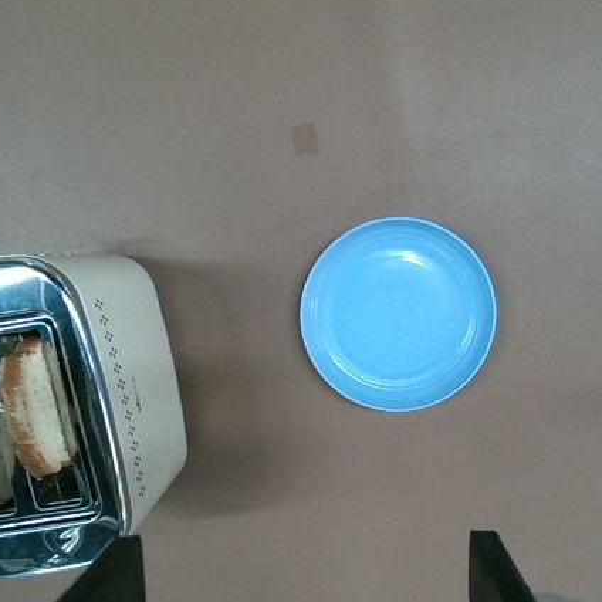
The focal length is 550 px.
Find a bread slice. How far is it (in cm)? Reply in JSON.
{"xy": [33, 393], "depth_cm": 38.0}
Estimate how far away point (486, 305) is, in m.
0.562
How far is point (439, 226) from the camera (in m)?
0.546
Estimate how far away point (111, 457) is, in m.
0.423
